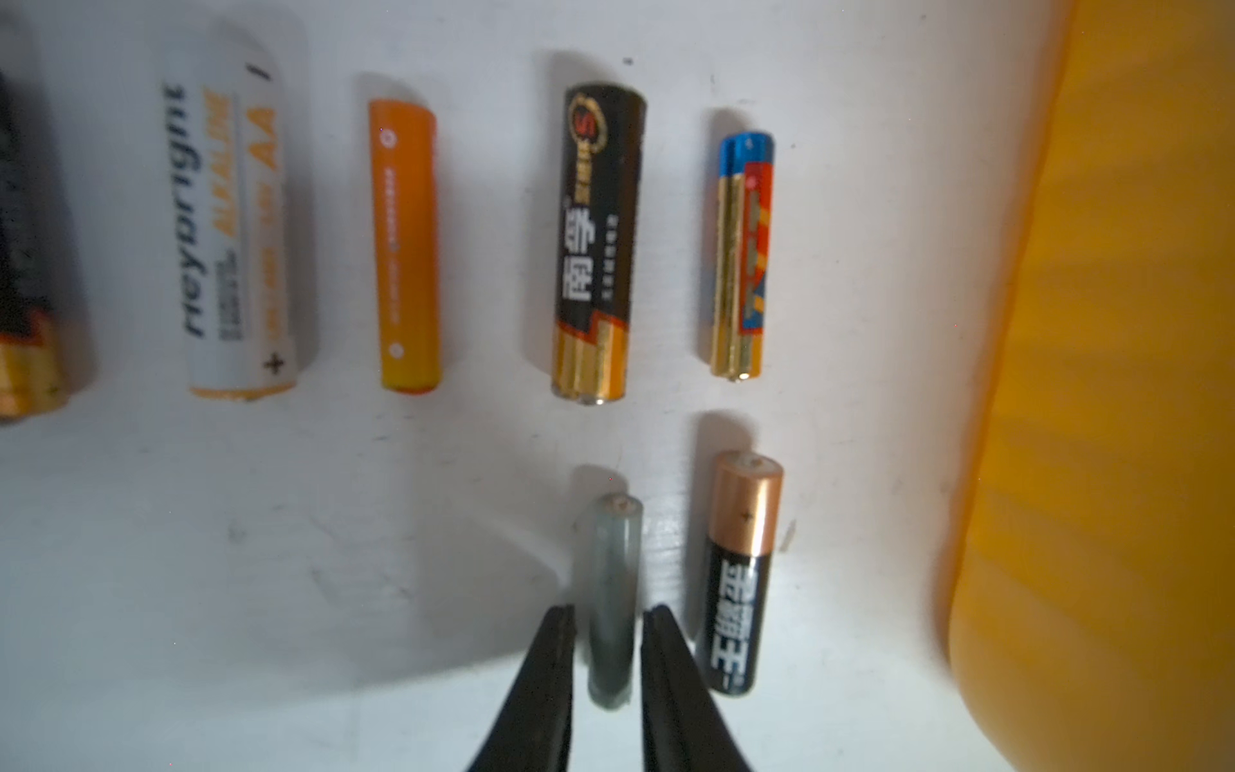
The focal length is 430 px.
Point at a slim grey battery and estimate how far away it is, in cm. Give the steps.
Position in the image: (615, 510)
Endpoints: (603, 707), (616, 493)
Size in pixels = √((616 − 603)² + (707 − 493)²) = 214 px
Actual size ≈ 4.4 cm
Depth = focal length × actual size / size in pixels = 430 × 4.4 / 214 = 8.8 cm
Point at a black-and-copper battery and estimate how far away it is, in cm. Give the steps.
Position in the image: (602, 148)
Endpoints: (559, 242), (633, 246)
Size in pixels = √((633 − 559)² + (246 − 242)²) = 74 px
Actual size ≈ 1.2 cm
Depth = focal length × actual size / size in pixels = 430 × 1.2 / 74 = 7.0 cm
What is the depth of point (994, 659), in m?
0.099
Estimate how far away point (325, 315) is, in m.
0.078
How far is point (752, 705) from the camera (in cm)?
11.1
